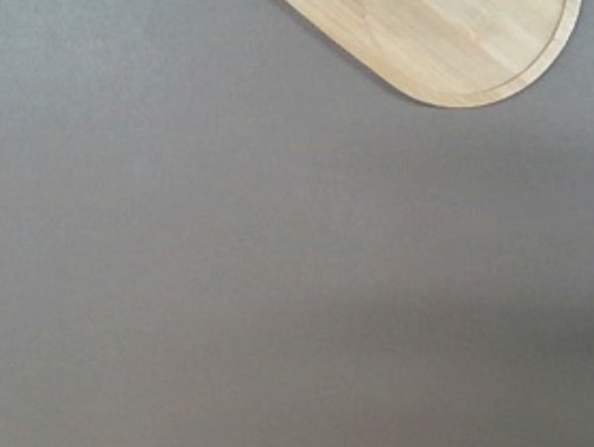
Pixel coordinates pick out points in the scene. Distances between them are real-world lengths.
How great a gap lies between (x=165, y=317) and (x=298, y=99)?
0.160 m

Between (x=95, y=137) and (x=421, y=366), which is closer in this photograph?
(x=95, y=137)

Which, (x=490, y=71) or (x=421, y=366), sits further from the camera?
(x=421, y=366)

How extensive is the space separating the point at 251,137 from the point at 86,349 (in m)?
0.172

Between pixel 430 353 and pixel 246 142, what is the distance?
0.593ft

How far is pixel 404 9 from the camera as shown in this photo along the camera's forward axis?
49.2 cm

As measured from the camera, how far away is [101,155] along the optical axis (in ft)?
1.669

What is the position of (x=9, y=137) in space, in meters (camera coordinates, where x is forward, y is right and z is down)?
(0.505, -0.173, -0.051)

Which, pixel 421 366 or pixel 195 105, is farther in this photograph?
pixel 421 366

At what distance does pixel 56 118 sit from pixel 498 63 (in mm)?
265

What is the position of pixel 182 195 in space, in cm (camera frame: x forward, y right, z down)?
(51.5, -7.0, -1.6)

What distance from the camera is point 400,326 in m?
0.534

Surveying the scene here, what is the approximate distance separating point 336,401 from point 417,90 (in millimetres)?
205

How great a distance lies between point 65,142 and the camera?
506mm

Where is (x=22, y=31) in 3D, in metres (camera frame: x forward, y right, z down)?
(0.495, -0.160, -0.111)

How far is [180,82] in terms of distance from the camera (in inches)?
19.80

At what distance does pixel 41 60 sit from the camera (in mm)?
498

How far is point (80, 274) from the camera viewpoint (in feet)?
1.708

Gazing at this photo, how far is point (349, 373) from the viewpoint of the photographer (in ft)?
1.766

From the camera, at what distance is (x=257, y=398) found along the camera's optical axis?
53.9 centimetres
